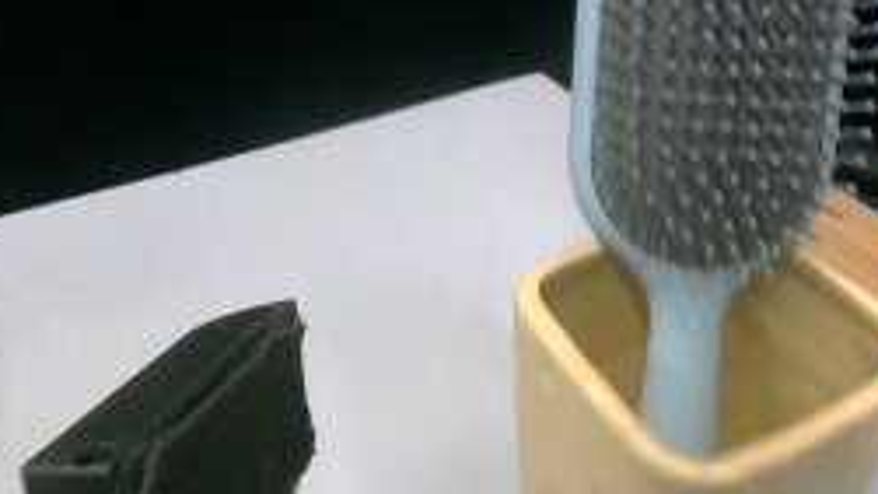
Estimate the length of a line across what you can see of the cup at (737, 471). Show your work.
True size ≈ 9.5 cm
Edge pixels: (520, 454), (869, 482)
Apparent size = √((869 - 520)² + (482 - 454)²) = 350 px
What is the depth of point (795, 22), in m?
0.19
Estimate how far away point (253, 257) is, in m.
0.39
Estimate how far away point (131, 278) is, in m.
0.38
